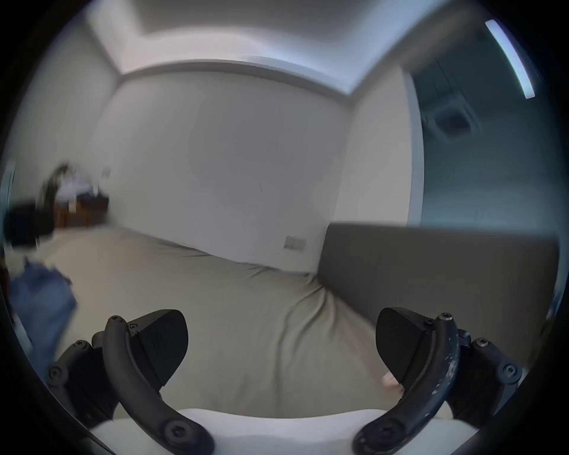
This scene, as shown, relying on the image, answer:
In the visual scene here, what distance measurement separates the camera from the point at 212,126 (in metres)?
1.255

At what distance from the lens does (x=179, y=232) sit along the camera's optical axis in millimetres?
1262

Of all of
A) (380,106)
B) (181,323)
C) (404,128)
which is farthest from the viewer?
(380,106)

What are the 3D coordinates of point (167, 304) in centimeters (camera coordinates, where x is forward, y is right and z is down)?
(48.8, -43.9, 28.6)

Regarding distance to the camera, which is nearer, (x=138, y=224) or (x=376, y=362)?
(x=376, y=362)

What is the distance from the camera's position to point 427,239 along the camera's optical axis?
1.494ft

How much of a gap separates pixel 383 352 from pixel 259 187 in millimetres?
1361

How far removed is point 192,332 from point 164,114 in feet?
6.291

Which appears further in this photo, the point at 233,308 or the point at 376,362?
the point at 233,308

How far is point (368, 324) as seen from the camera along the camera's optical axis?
0.603 meters

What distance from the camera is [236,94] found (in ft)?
4.140

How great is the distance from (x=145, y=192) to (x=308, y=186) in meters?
1.516

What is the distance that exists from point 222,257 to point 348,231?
0.998 metres

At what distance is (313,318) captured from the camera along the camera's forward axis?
0.631 meters

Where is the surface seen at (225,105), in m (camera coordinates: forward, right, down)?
(1.256, -0.563, -1.171)

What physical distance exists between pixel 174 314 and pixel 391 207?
37.58 inches

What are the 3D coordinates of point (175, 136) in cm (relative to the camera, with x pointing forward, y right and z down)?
(120.6, -102.9, -86.1)

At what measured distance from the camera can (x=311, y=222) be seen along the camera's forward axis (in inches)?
55.31

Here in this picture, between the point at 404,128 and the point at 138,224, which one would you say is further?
the point at 138,224

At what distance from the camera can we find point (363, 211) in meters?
1.042

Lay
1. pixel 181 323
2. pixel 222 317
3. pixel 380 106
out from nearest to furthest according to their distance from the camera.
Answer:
pixel 181 323 → pixel 222 317 → pixel 380 106

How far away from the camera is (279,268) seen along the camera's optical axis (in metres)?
1.352

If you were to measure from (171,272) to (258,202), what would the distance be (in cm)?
84.0
